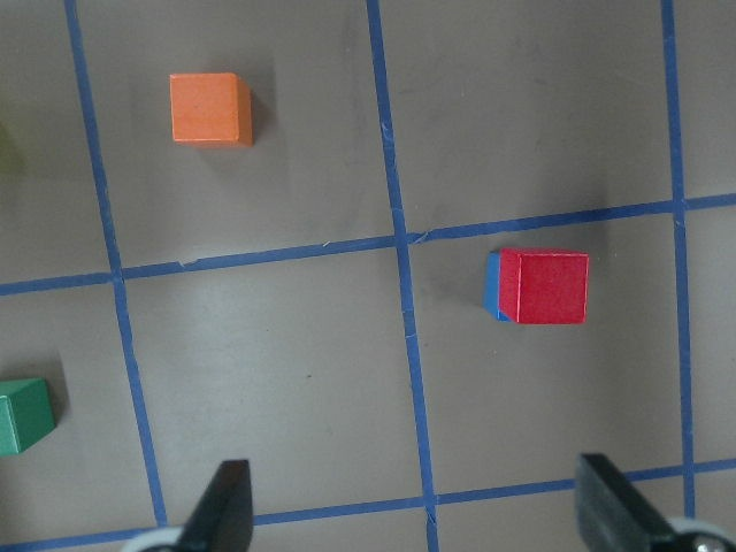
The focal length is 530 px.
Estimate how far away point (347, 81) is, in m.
0.437
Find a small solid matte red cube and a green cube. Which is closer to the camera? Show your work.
Small solid matte red cube: pixel (543, 282), depth: about 36.6 cm
Green cube: pixel (27, 419), depth: about 44.1 cm
Compare the depths: 36.6 < 44.1
Closer: small solid matte red cube
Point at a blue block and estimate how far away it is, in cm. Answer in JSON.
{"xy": [495, 259], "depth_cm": 43.4}
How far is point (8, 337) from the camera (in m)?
0.465
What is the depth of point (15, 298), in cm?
46.0
